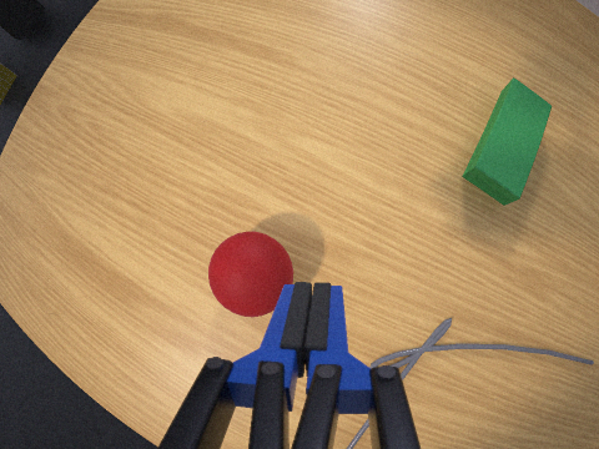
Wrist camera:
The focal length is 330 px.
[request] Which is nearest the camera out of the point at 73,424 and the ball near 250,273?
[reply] The ball near 250,273
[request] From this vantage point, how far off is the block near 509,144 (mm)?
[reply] 250 millimetres
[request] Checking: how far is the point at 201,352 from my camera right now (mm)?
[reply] 280 millimetres
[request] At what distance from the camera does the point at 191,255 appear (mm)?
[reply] 294 millimetres
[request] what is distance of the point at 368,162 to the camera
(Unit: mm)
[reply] 292 millimetres
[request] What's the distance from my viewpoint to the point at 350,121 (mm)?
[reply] 299 millimetres
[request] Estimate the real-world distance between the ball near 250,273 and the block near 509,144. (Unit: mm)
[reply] 251 millimetres
